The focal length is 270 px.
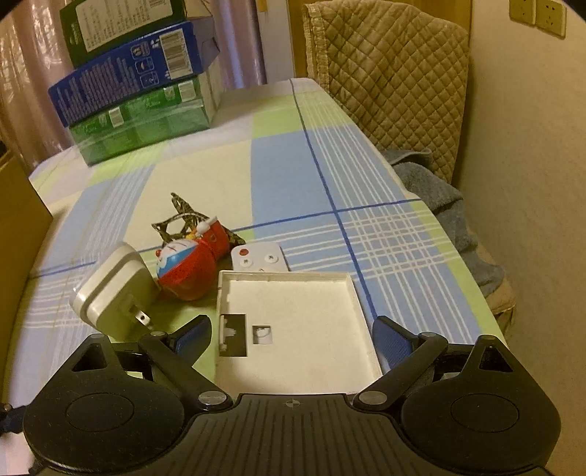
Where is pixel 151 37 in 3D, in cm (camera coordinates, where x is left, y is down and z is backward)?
(20.0, -30.5, -25.7)

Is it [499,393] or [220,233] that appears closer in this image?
[499,393]

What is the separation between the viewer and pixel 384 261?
0.206m

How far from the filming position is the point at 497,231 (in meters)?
0.628

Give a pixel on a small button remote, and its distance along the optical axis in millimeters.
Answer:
(256, 258), 205 millimeters

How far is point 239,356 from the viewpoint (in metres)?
0.131

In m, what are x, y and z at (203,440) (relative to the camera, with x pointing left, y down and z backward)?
(0.018, 0.037, -0.043)

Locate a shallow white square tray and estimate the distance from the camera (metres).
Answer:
(293, 311), 0.164 metres

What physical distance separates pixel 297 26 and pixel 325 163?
0.408m

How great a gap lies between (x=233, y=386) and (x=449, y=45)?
0.748 metres

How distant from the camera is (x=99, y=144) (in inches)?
14.46

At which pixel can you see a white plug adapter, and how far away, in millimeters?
(113, 293), 146 millimeters

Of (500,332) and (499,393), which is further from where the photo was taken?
(500,332)

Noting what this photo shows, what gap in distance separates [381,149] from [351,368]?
61.6 cm

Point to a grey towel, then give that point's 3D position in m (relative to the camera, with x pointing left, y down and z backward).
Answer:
[439, 190], at (-0.319, -0.135, -0.525)

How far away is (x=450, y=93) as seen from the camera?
0.514 metres

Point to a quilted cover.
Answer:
[396, 73]

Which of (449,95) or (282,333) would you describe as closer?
(282,333)

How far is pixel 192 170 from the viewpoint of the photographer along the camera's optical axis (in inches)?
12.74

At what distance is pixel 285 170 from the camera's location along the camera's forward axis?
29.8 cm

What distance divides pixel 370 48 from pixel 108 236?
0.584 m

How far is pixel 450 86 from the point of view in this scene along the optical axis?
49.9 cm

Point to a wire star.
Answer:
(182,216)
